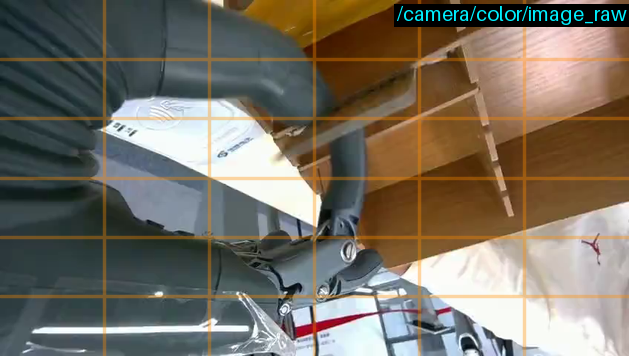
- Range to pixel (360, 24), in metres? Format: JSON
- {"estimate_m": 0.158}
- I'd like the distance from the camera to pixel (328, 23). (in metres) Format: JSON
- {"estimate_m": 0.138}
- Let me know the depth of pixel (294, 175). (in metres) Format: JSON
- {"estimate_m": 0.325}
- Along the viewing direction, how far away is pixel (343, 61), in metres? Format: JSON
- {"estimate_m": 0.156}
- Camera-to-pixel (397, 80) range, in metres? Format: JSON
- {"estimate_m": 0.142}
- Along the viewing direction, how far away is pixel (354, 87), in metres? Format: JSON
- {"estimate_m": 0.147}
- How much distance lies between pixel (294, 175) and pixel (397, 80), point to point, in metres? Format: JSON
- {"estimate_m": 0.196}
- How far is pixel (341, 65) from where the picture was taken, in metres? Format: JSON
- {"estimate_m": 0.156}
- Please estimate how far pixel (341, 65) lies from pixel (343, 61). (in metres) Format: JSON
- {"estimate_m": 0.002}
